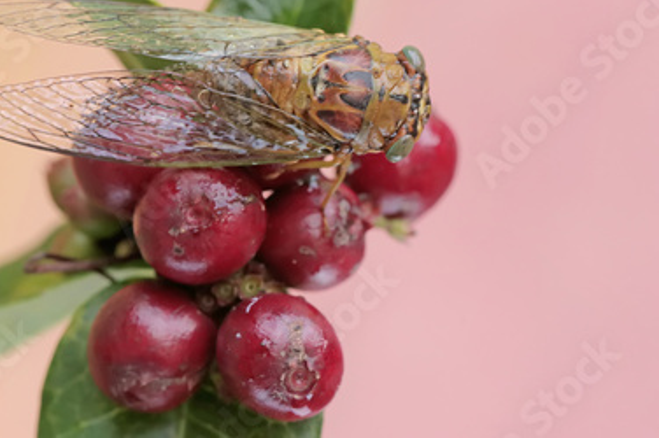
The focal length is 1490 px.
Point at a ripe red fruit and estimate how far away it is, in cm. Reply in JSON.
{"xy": [200, 223], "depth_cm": 13.8}
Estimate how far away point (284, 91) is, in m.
0.147
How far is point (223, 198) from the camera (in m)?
0.139
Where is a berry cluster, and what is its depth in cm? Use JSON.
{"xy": [240, 274], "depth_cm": 14.7}
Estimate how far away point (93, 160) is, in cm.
14.6
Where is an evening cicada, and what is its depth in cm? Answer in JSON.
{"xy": [205, 90], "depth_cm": 14.8}
